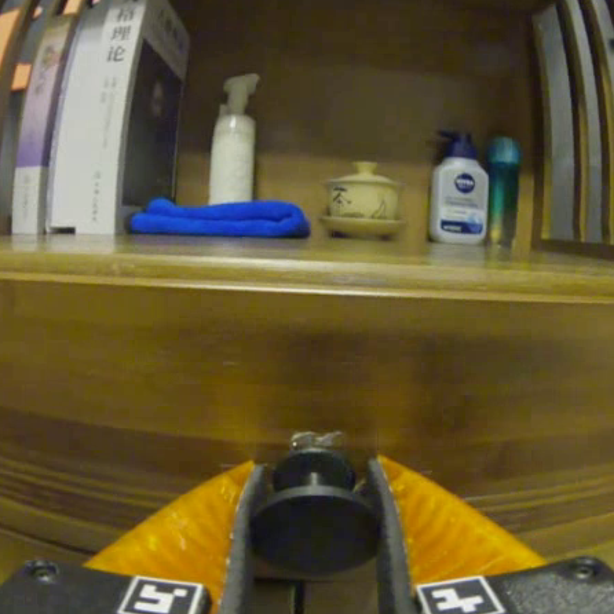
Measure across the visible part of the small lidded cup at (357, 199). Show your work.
Actual span: about 7.1 cm
Edge pixels: (326, 198), (399, 201)
Span in the image = sqrt((399 - 326)^2 + (201 - 198)^2) = 73 px
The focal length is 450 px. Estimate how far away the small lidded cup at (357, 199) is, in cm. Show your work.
Distance from the camera = focal length * actual span / span in the image = 450 * 7.1 / 73 = 43.8 cm
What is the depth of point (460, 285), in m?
0.141
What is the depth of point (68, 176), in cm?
31.4
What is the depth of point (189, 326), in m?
0.136
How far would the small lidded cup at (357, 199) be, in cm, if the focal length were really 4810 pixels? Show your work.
Distance from the camera = focal length * actual span / span in the image = 4810 * 7.1 / 73 = 467.8 cm
